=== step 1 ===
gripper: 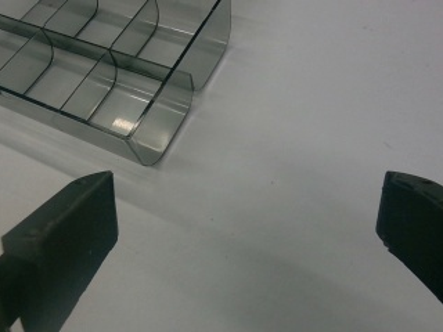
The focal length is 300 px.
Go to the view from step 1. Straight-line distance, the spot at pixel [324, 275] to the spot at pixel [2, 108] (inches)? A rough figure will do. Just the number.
10
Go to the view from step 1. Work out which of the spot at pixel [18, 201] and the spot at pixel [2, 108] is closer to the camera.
spot at pixel [18, 201]
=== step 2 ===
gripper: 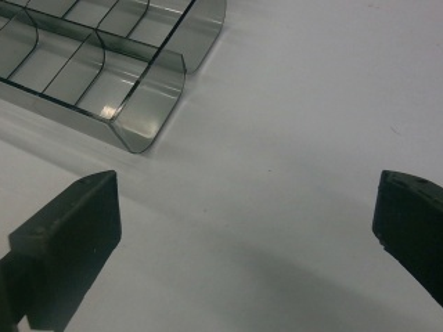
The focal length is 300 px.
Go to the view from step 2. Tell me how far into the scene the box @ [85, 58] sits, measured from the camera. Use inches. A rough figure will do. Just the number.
8
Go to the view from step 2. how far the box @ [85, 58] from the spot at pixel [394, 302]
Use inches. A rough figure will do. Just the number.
9
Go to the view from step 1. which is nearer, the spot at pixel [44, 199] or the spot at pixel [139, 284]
spot at pixel [139, 284]
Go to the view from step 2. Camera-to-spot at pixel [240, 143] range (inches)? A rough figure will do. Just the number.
7
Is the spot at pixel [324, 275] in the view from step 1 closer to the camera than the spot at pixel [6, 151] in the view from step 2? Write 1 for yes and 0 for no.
1
